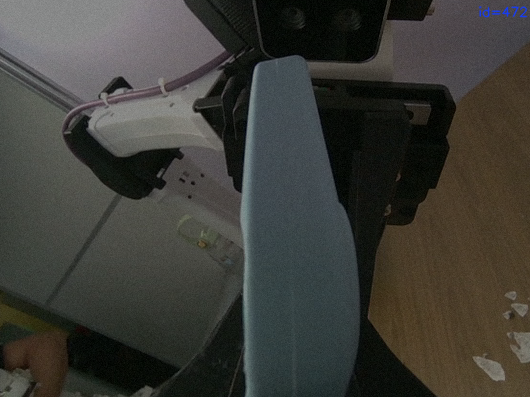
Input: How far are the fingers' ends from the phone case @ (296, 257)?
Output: 0.047 m.
